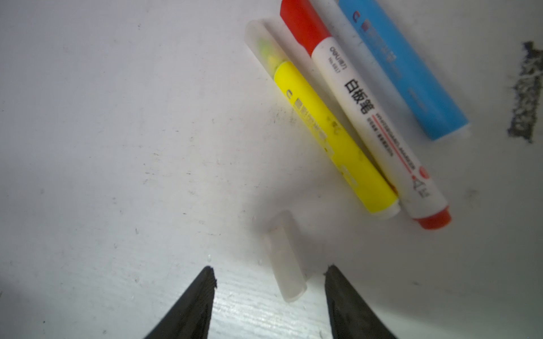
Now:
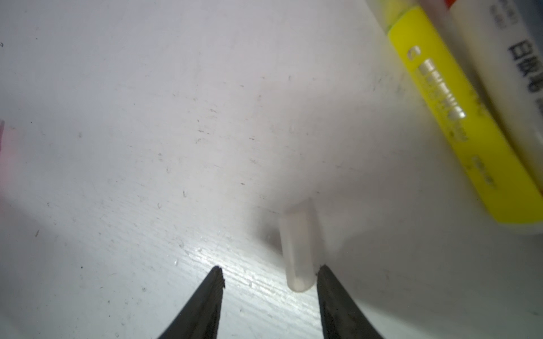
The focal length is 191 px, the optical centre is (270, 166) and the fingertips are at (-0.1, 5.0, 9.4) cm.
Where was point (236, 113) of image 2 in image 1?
[175, 154]
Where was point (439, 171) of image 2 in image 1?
[328, 179]
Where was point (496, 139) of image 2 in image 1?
[351, 150]
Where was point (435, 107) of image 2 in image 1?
[312, 131]
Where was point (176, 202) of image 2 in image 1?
[130, 240]
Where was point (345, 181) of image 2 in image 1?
[263, 198]
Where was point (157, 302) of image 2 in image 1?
out of view
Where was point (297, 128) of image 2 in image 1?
[222, 160]
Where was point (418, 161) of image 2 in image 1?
[312, 174]
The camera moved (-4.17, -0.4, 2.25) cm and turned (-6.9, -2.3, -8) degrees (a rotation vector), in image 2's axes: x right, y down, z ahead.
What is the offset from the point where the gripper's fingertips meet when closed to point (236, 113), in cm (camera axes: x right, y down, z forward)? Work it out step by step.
In image 1: (175, 154)
Lens distortion: small
With the camera's turn undone = (175, 154) rotated by (6.9, 2.3, 8) degrees = (187, 118)
Shift in x = 187 - 236 = -49 px
Pixels from centre = 187 - 270 = -83 px
Depth = (focal length * move right - pixels from centre * move ahead) / shift = (191 * (-4.17) - (-83) * 2.25) / (-49) = (-796.47 - (-186.75)) / (-49) = -609.72 / (-49) = 12.4 cm
Right of the camera ~ -2.2 cm
Down from the camera ~ -3.2 cm
Offset = (right, down, depth) - fingertips = (-2.2, -3.2, 12.4) - (-0.1, 5.0, 9.4) = (-2.1, -8.2, 3.0) cm
Between the fingers? no
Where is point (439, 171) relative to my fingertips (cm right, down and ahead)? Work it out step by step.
In image 1: (328, 179)
Lens distortion: small
With the camera's turn undone = (328, 179) rotated by (6.9, 2.3, 8) degrees = (335, 165)
Shift in x = 335 - 439 = -104 px
Pixels from centre = 335 - 270 = 65 px
Depth = (focal length * move right - pixels from centre * move ahead) / shift = (191 * (-4.17) - 65 * 2.25) / (-104) = (-796.47 - 146.25) / (-104) = -942.72 / (-104) = 9.1 cm
Right of the camera = (x - centre x) * depth / focal length = (439 - 270) * 9.1 / 191 = 8.1 cm
Down from the camera = (y - centre y) * depth / focal length = (171 - 166) * 9.1 / 191 = 0.2 cm
Offset = (right, down, depth) - fingertips = (8.1, 0.2, 9.1) - (-0.1, 5.0, 9.4) = (8.2, -4.8, -0.3) cm
Between the fingers? no
